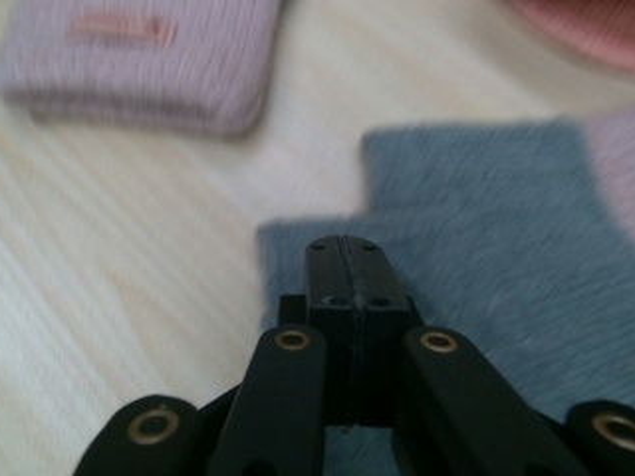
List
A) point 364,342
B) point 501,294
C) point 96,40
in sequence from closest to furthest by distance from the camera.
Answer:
point 364,342 < point 501,294 < point 96,40

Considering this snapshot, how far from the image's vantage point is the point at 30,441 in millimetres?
104

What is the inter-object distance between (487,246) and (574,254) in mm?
31

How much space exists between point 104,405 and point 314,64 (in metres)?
0.122

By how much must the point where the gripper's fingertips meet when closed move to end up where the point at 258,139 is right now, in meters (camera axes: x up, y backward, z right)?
(0.038, -0.023, -0.022)

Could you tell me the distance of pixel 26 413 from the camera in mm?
106

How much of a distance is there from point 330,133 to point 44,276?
94 millimetres

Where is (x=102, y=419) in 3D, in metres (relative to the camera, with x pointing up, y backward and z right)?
(-0.046, -0.107, -0.055)

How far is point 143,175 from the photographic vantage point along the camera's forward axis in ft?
0.422

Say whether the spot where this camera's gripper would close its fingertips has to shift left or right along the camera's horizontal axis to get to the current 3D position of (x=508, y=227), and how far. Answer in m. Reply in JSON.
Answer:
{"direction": "right", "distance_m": 0.049}

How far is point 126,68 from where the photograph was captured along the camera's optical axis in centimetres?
12.7

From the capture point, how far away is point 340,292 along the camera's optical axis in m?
0.080

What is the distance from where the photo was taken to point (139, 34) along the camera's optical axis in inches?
5.14

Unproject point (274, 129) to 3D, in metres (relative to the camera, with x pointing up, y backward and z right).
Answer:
(0.035, -0.138, -0.014)

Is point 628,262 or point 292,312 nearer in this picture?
point 292,312

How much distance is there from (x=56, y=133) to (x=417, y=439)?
0.434 ft

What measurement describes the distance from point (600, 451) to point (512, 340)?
51 millimetres

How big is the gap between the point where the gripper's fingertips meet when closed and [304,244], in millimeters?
9

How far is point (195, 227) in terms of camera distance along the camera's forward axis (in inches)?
4.92

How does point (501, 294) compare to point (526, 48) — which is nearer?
point (501, 294)

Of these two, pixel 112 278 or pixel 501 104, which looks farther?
pixel 501 104

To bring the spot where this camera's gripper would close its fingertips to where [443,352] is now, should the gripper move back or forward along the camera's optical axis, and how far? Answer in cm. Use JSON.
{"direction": "back", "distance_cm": 4.4}

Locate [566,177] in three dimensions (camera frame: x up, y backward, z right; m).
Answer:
(0.019, -0.135, 0.076)

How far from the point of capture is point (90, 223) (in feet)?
0.402

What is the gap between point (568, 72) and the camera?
0.155 meters

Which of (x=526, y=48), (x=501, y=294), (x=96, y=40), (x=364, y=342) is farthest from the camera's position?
(x=526, y=48)

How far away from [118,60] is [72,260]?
0.062 meters
